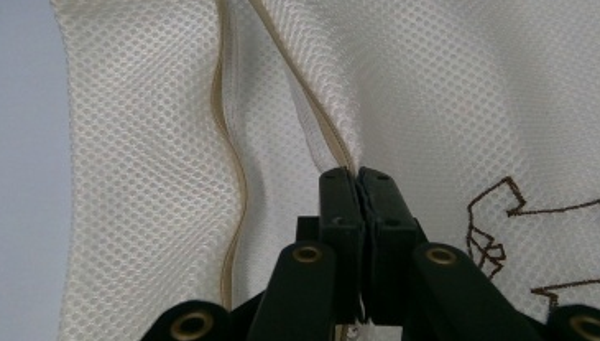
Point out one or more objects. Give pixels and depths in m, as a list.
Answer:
- bag (502, 96): 0.172 m

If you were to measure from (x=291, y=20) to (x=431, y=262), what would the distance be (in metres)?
0.132

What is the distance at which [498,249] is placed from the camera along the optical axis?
157mm

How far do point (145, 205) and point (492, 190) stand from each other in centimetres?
16.6

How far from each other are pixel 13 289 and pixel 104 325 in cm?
5.6

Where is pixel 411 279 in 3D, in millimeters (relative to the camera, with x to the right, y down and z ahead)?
(22, 22, 70)

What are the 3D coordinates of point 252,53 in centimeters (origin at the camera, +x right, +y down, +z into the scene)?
(-2.5, -6.2, 18.9)

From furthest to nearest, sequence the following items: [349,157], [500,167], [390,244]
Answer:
[500,167] > [349,157] > [390,244]

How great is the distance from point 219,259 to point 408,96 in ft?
0.399

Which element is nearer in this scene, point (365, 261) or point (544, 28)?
point (365, 261)

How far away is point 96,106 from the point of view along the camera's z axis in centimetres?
18.7

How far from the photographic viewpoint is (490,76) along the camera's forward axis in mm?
174

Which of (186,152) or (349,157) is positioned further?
(186,152)

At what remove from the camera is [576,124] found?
0.569 feet

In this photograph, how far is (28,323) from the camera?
0.558ft

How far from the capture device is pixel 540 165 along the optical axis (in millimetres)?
165

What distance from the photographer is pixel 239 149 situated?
0.182 meters

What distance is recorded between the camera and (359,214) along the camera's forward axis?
8.4cm
